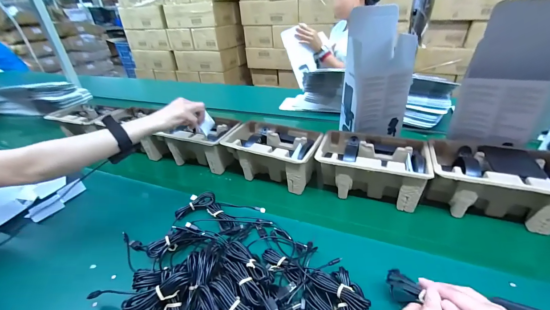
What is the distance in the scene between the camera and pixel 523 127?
54.2cm

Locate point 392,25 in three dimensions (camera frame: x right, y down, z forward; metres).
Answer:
(0.327, -0.360, 0.698)

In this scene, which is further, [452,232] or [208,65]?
[208,65]

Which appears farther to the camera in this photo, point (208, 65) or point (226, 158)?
point (208, 65)

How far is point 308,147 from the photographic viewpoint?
23.00 inches

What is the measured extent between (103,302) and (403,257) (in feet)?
1.691

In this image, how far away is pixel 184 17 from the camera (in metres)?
1.981

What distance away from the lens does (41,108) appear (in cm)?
116.0

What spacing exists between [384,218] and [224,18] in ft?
6.479

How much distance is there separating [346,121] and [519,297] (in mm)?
521

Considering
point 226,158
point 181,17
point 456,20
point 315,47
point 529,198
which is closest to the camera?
point 529,198

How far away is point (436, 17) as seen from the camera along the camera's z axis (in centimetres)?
160.6

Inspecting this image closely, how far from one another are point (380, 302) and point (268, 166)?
1.187ft

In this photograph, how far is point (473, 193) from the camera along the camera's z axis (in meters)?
0.473

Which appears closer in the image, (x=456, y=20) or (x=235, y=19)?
(x=456, y=20)

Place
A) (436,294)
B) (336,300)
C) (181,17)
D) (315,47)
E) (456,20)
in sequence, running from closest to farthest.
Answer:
(436,294) < (336,300) < (315,47) < (456,20) < (181,17)

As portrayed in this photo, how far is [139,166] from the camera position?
0.788 meters

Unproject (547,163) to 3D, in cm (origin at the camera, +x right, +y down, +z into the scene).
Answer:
(52.7, 1.6, 48.4)

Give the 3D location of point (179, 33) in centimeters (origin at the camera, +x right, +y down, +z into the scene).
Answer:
(-78.3, -99.9, 206.7)

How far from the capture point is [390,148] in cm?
57.7

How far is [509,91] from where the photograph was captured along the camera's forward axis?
1.752 ft

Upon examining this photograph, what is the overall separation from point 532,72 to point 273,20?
1.722 metres

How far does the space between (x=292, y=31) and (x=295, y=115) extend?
472mm
